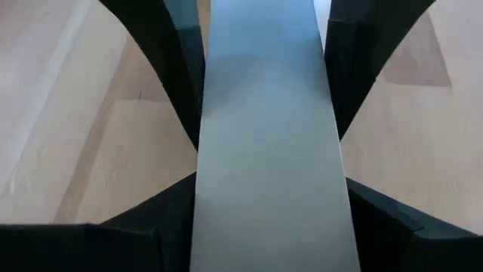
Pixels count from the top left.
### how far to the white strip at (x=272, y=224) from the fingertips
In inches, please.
1.4in

